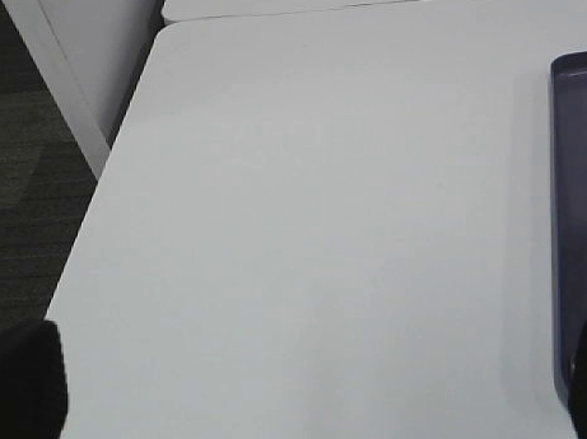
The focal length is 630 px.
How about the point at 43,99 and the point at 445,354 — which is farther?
the point at 43,99

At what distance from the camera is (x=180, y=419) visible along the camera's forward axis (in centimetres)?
39.7

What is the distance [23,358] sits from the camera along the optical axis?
0.349ft

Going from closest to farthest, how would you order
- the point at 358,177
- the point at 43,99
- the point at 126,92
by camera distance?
the point at 358,177 < the point at 126,92 < the point at 43,99

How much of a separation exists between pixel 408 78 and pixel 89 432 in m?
0.390

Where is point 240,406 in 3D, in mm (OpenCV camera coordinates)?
(-33, 115, 396)

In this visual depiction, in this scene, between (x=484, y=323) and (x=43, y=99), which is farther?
(x=43, y=99)

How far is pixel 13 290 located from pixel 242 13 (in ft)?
3.291

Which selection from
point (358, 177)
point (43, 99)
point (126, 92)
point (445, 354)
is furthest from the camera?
point (43, 99)

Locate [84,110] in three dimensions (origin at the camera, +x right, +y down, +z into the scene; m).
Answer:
(-0.189, -0.100, 0.579)

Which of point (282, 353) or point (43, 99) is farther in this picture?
point (43, 99)

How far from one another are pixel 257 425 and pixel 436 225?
191mm

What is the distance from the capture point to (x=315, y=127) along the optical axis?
1.807 ft

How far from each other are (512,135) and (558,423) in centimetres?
24.0

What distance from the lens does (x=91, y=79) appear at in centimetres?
59.0

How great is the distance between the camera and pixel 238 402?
398mm

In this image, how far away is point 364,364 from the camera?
15.79 inches

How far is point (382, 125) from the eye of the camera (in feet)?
1.770

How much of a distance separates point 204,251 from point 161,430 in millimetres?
136

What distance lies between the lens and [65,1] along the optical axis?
1.821ft

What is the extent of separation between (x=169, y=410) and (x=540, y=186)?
310 millimetres

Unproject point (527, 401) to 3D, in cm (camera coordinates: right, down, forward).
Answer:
(13.8, 10.7, 37.0)

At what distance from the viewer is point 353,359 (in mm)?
404
